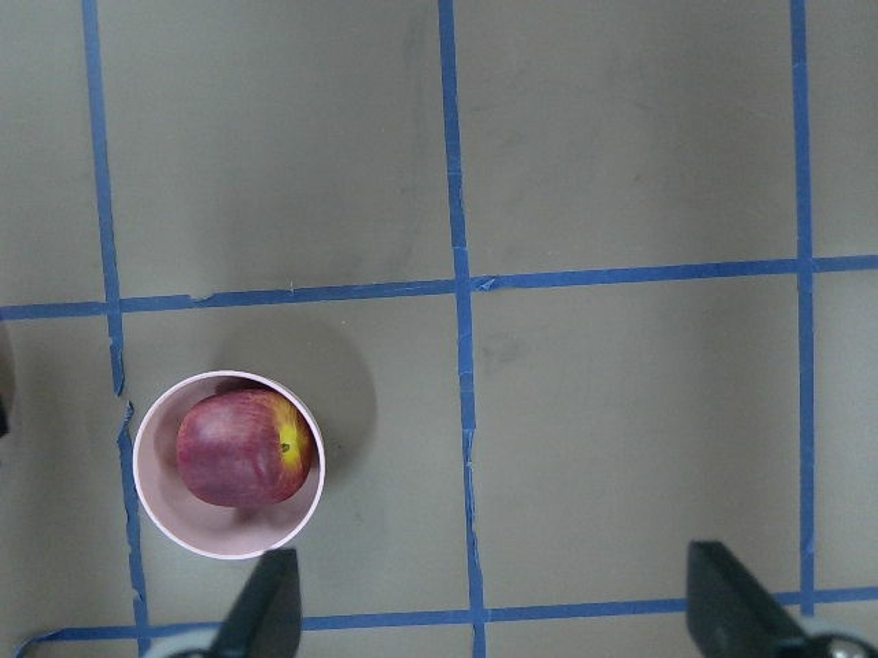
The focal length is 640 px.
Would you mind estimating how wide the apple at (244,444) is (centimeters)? About 8.1 cm.
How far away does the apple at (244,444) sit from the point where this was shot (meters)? About 0.372 m.
